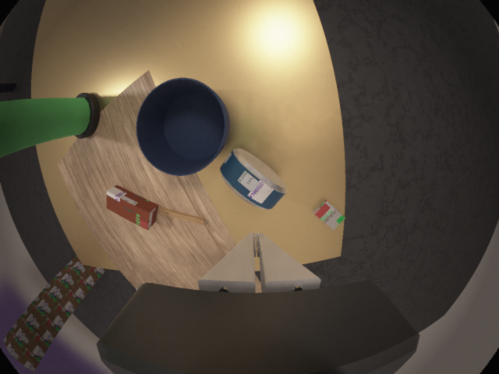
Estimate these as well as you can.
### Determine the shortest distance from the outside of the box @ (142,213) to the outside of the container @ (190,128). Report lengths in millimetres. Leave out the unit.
95

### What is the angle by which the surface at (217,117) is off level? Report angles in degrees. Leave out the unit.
0

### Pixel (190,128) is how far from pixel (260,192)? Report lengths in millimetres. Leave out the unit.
145

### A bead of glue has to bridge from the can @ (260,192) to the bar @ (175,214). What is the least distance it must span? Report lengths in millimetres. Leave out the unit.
100

